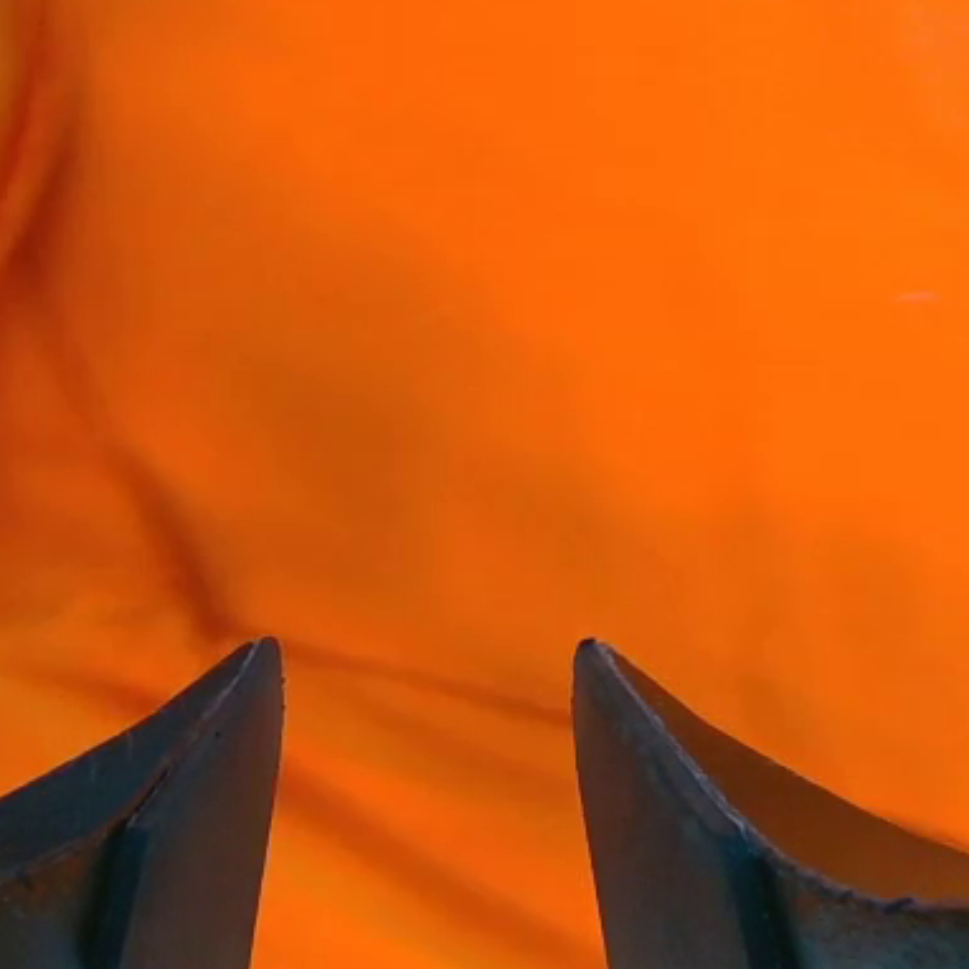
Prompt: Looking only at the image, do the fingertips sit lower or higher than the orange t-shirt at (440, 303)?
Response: Lower.

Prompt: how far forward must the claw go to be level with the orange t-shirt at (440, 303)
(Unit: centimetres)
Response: Approx. 9.6 cm.

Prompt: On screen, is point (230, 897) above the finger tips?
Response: No.

